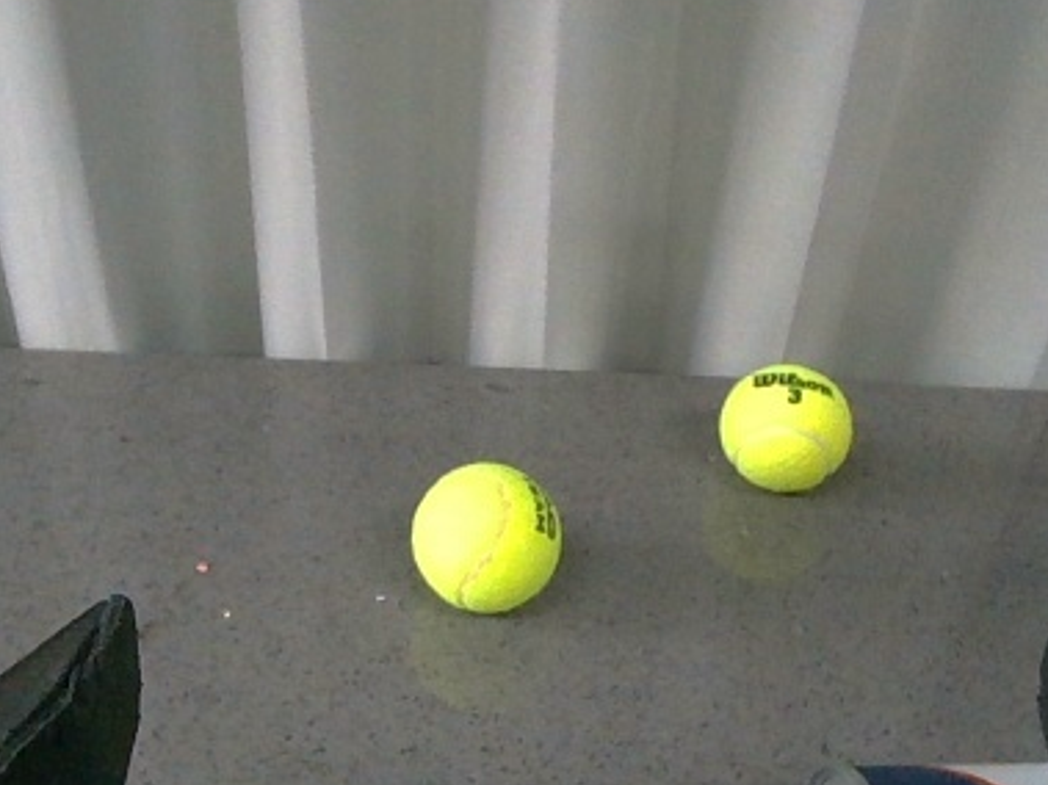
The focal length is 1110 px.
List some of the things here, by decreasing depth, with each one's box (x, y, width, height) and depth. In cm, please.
1. yellow tennis ball: [719, 365, 133, 127]; 57.7 cm
2. yellow tennis ball: [412, 462, 149, 152]; 48.0 cm

